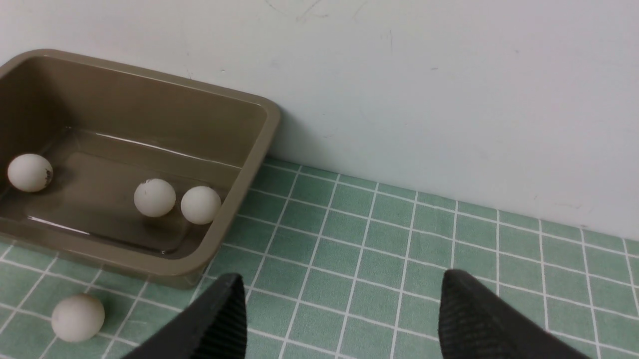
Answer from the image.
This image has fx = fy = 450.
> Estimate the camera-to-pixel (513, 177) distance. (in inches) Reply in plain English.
Depth: 19.8 inches.
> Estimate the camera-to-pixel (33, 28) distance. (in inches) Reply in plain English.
Depth: 19.8 inches.
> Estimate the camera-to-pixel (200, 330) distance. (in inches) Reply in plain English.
Depth: 3.4 inches.
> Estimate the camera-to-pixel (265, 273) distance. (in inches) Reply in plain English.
Depth: 18.0 inches.
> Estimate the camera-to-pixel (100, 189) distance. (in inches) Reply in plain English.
Depth: 19.9 inches.
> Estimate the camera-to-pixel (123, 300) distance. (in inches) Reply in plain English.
Depth: 16.7 inches.
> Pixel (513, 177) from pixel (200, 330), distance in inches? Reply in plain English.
approx 18.8 inches
